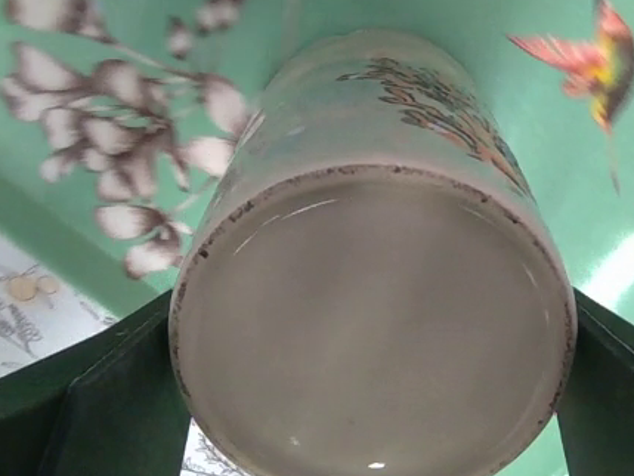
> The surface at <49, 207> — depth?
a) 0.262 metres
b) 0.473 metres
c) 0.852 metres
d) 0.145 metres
a)
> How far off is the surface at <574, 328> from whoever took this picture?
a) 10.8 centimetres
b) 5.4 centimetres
a)
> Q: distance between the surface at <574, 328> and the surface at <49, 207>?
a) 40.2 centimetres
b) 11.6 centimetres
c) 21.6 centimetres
c)
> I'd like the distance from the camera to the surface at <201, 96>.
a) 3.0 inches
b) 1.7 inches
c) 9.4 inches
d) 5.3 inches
c)
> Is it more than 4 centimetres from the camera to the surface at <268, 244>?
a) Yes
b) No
a)
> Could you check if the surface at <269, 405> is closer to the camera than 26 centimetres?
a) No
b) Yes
b)
